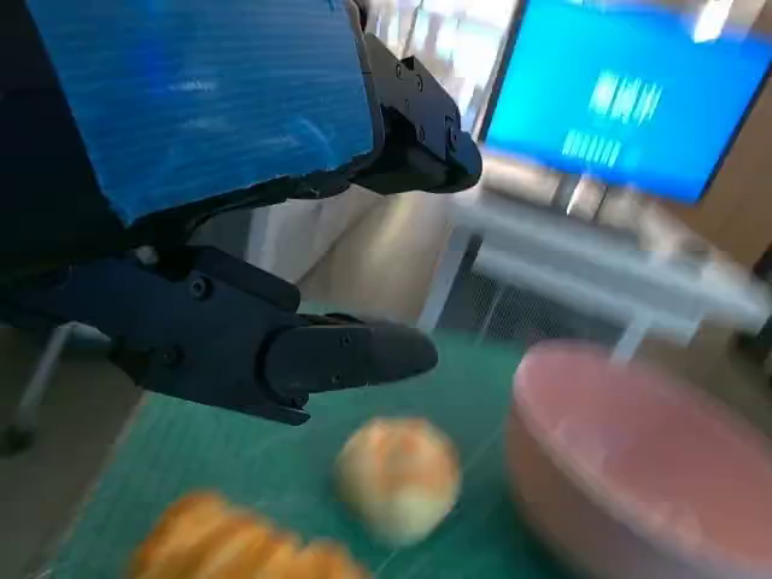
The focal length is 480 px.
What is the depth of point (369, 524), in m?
0.288
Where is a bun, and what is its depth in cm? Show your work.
Pixel: (398, 477)
Endpoints: (355, 431), (443, 519)
Size in pixels = √((443 − 355)² + (519 − 431)²) = 124 px
True size ≈ 7.7 cm
Depth = focal length × true size / size in pixels = 480 × 7.7 / 124 = 29.8 cm
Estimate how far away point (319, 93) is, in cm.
6.5
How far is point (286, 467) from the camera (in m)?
0.311
